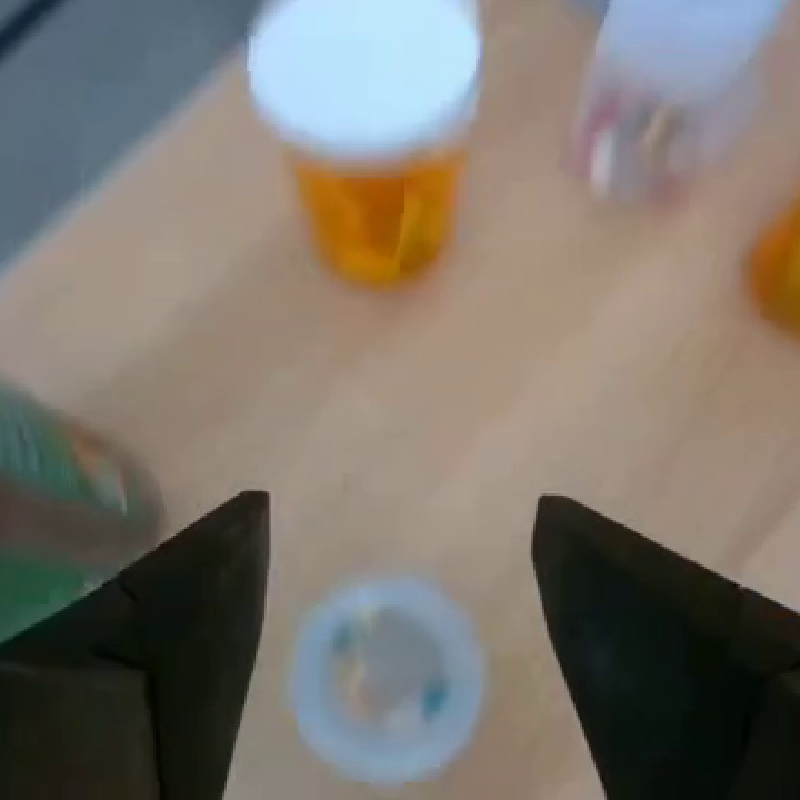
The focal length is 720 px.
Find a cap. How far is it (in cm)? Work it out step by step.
Position in the image: (365, 65)
Edge pixels: (250, 81), (476, 81)
Span in the image = 476 - 250 = 226 px
Physical span ≈ 4.3 cm
Depth = focal length × physical span / span in the image = 720 × 4.3 / 226 = 13.7 cm
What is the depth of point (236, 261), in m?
0.208
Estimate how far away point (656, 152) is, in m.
0.185
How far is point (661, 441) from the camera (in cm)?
17.6
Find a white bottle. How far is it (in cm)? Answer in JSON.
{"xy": [672, 85], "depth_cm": 15.8}
